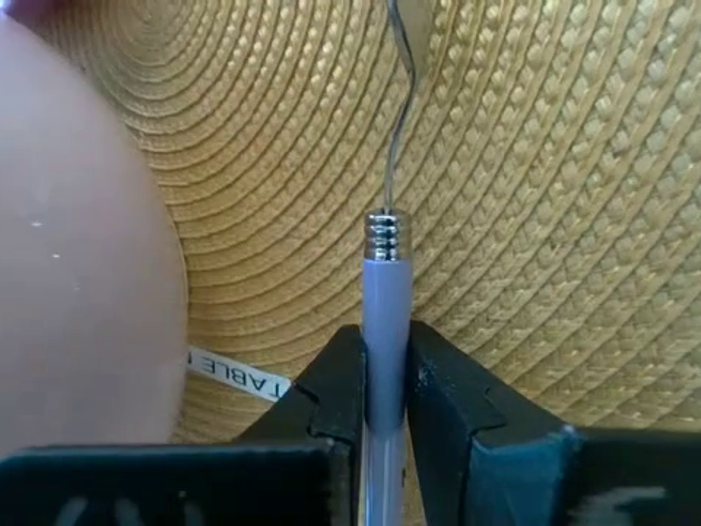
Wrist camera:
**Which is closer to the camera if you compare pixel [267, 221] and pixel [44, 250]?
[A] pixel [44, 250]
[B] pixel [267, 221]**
A

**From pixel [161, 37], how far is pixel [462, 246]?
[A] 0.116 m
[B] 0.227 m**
A

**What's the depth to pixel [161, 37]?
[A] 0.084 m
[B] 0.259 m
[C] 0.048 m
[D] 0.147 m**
D

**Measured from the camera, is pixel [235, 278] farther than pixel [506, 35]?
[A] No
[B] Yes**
B

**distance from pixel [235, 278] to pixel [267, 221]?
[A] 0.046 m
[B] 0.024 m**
B

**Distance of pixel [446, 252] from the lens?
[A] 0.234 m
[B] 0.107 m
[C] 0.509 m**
B

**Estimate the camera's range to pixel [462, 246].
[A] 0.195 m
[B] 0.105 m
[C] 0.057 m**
B

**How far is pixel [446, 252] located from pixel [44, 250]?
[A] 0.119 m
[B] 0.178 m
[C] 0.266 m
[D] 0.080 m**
D

